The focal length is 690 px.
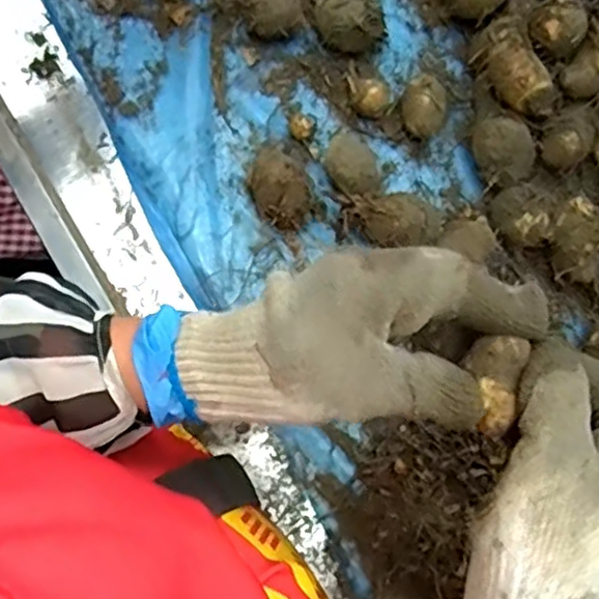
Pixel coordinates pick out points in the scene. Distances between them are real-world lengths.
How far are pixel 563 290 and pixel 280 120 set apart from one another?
23.9 cm

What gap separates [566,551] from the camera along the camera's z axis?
265 millimetres

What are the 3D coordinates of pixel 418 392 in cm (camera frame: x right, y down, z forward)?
(5.1, 4.0, 29.5)

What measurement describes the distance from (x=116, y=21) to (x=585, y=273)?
1.292 ft

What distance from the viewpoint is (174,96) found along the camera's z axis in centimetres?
51.0

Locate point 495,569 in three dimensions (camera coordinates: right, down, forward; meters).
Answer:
(0.078, 0.108, 0.275)

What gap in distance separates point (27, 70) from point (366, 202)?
0.917 feet

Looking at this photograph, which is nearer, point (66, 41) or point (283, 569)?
point (283, 569)

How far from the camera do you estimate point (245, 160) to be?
0.51m

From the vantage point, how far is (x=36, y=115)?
0.52 metres

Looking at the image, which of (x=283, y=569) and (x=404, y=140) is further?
(x=404, y=140)

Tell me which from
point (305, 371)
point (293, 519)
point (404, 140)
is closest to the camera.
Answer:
point (305, 371)

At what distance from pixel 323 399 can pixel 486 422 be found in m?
0.07

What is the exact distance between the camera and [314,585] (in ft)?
1.14

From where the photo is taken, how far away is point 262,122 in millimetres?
513

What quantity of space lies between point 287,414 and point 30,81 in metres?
0.37

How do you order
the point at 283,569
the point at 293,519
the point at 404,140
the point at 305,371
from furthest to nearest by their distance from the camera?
the point at 404,140
the point at 293,519
the point at 283,569
the point at 305,371

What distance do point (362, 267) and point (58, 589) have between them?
0.16m

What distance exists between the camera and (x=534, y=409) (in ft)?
0.97

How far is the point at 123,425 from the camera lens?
0.31 m

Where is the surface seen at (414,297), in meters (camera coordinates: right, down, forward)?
(0.048, -0.001, 0.286)

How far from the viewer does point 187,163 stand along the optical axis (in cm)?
50.3

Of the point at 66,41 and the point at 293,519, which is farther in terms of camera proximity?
the point at 66,41
